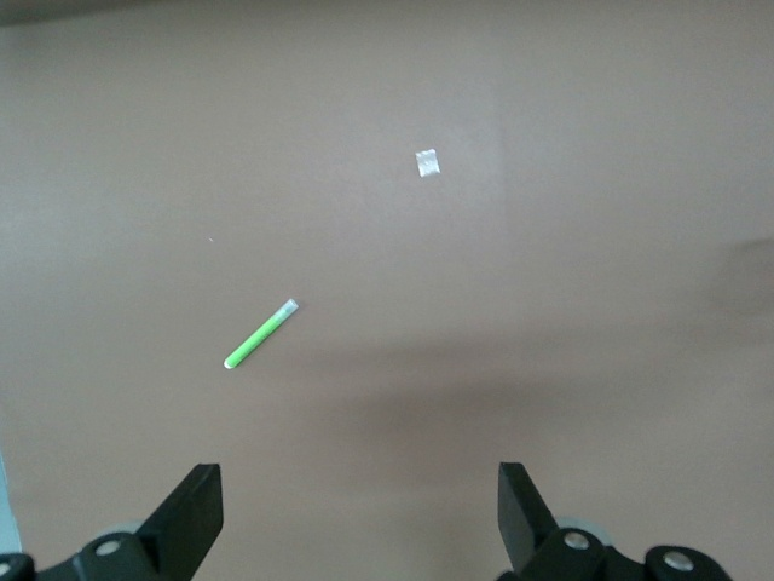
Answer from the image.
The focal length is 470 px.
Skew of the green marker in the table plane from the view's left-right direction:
43°
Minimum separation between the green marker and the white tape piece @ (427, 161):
23 cm
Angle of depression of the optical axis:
81°
